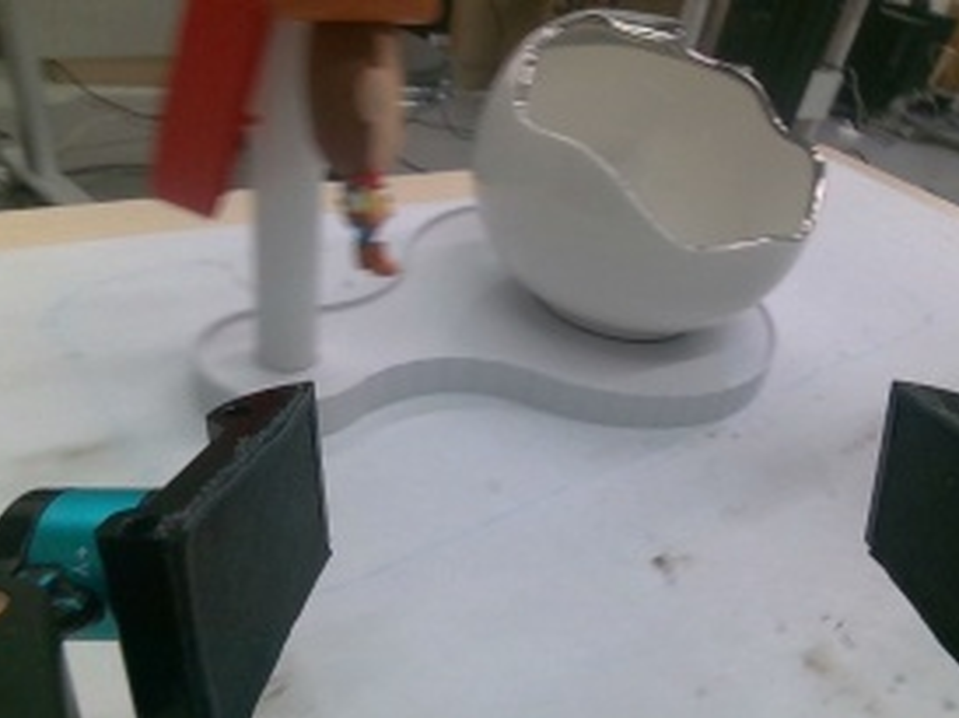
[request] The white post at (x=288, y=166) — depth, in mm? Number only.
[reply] 213
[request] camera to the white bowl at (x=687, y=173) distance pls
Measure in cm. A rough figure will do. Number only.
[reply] 34
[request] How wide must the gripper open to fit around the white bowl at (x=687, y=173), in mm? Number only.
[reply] 123
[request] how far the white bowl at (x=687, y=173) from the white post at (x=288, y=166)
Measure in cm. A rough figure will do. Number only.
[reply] 19
